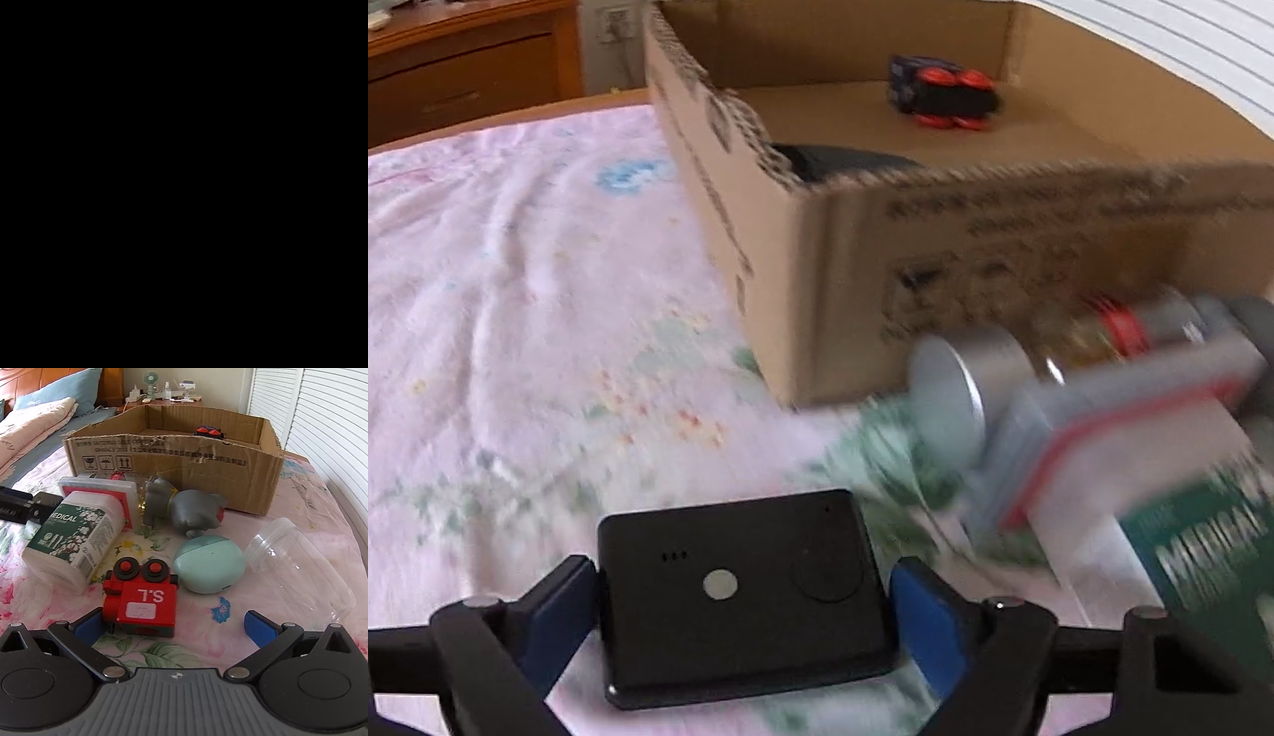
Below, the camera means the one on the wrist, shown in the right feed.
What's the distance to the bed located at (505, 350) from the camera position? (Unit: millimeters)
It's about 209 millimeters away.
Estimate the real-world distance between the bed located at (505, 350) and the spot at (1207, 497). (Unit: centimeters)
It comes to 21.6 centimeters.
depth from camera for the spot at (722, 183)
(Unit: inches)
Maybe 8.0 inches.
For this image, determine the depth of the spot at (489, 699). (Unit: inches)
2.4 inches from the camera.
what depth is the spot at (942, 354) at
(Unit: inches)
About 6.8 inches.
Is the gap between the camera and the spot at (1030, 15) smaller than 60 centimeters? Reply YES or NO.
YES.
